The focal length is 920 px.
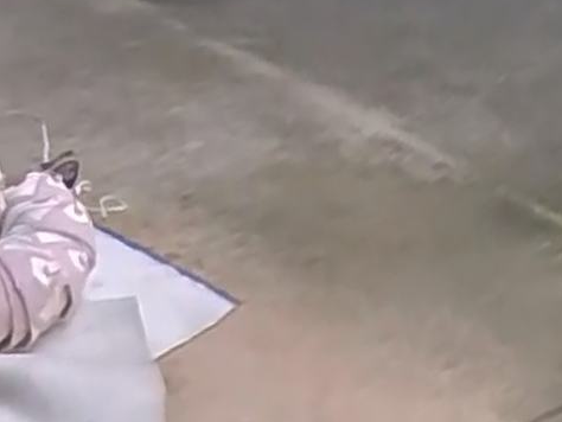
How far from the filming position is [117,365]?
1315mm

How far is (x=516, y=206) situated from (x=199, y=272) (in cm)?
74.6

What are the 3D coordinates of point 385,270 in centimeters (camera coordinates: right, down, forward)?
(19.0, 10.8, 169.2)

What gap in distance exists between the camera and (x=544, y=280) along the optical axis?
68.11 inches

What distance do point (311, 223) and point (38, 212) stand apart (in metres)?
0.57

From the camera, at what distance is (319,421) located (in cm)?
129.2

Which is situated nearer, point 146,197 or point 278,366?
point 278,366

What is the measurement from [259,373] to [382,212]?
24.43 inches

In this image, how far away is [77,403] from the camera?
1.25 metres

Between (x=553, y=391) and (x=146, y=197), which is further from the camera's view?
(x=146, y=197)

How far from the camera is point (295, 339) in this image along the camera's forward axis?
1.47 metres

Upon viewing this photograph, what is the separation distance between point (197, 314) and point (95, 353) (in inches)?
8.91

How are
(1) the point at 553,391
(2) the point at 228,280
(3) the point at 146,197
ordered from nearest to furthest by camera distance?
(1) the point at 553,391 < (2) the point at 228,280 < (3) the point at 146,197

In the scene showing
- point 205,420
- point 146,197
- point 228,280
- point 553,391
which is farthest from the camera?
point 146,197

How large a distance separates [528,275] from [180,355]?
69.2 centimetres

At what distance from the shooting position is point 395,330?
151.1cm

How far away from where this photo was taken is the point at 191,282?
161.8 cm

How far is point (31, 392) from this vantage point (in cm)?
127.2

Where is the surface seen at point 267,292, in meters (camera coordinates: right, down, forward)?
(-0.024, 0.141, 1.618)

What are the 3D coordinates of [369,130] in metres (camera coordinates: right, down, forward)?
(0.216, -0.196, 2.265)

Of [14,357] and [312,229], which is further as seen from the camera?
[312,229]

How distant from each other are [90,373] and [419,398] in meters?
0.47

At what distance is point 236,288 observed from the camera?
1632 millimetres
